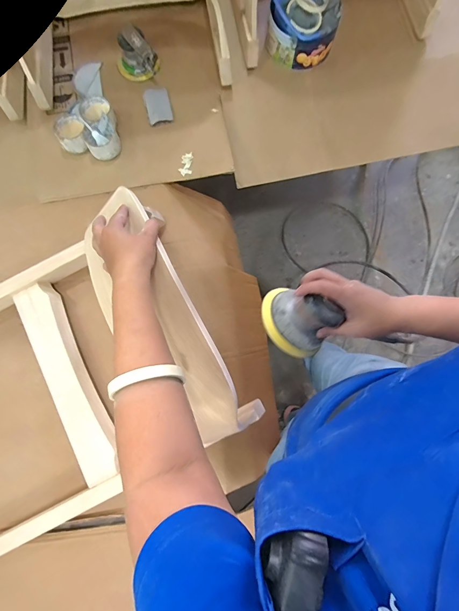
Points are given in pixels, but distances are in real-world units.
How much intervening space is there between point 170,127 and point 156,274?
1.923ft

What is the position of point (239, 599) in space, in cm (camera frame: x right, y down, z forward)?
(0.6, 17.2, 17.6)

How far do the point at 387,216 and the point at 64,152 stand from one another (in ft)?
4.31

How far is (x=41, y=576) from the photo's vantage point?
2.719 ft

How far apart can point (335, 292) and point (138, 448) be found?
0.29 meters

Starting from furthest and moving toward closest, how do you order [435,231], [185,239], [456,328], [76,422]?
[435,231] > [185,239] > [76,422] > [456,328]

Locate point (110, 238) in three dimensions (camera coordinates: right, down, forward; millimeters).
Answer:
(-155, -88, 393)

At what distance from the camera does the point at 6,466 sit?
0.64 meters

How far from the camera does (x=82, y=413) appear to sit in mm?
616

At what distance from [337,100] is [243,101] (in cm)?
27.0

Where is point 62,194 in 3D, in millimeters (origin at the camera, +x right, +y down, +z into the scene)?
(-431, -287, 775)

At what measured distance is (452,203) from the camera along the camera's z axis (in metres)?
1.39

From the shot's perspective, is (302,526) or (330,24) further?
(330,24)

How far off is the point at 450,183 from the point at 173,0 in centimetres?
134.7

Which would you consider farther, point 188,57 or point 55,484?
point 188,57

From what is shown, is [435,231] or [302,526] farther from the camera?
[435,231]

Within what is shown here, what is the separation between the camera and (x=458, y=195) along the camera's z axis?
140.1cm

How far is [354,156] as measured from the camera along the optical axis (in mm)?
855

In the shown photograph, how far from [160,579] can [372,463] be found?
0.532 ft

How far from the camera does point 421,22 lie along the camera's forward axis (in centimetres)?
82.9

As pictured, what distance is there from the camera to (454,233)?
1.38 m

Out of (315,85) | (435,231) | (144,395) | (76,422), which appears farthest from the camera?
(435,231)

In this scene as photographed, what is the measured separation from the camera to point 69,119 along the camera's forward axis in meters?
0.78
